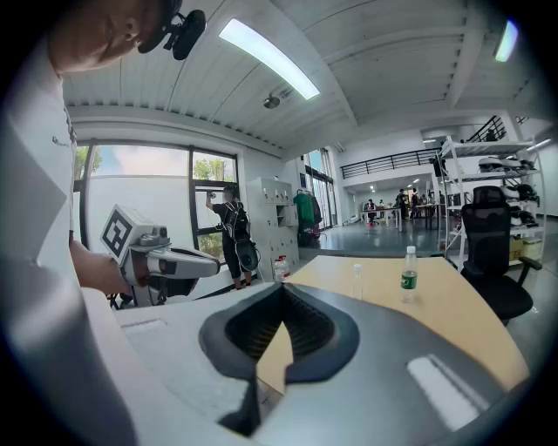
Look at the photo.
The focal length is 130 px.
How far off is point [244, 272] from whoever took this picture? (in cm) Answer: It's roughly 189.1 centimetres from the lens.
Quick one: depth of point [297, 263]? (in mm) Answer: Looks like 2780 millimetres.
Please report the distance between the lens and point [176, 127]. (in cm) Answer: It's about 140.7 centimetres away.
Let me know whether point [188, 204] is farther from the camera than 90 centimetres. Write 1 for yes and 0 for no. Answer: 1
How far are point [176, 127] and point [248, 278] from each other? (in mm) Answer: My estimate is 2595 millimetres.
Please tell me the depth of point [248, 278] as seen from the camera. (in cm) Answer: Estimated at 193.2 centimetres.
